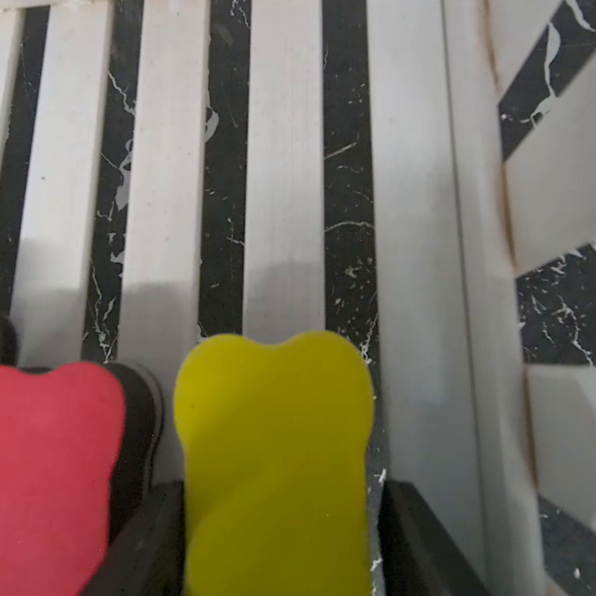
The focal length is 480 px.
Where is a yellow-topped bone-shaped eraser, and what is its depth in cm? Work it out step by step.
Pixel: (274, 407)
Edge pixels: (186, 496), (365, 494)
Apparent size = √((365 − 186)² + (496 − 494)²) = 179 px
Real size ≈ 3.2 cm
Distance = focal length × real size ÷ apparent size = 480 × 3.2 ÷ 179 = 8.6 cm
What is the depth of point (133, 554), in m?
0.077
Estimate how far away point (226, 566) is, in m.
0.083
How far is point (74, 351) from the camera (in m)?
0.123
